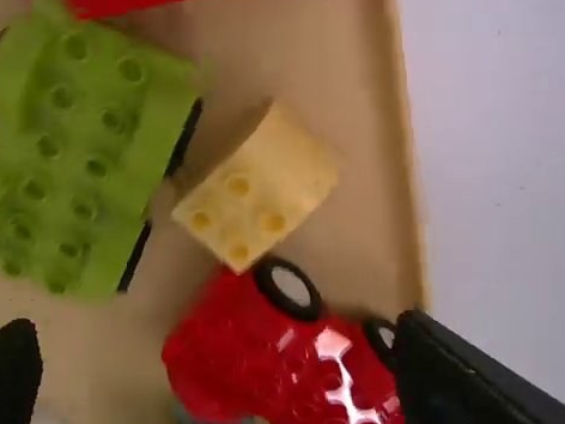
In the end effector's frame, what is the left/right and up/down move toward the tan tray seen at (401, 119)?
Right by 6.0 centimetres, then up by 2.2 centimetres.

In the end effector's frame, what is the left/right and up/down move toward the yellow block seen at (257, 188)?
Right by 1.3 centimetres, then up by 0.6 centimetres.

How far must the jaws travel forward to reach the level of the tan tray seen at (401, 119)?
Approximately 7.2 centimetres.

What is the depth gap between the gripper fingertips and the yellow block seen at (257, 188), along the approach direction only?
Approximately 5.5 centimetres.

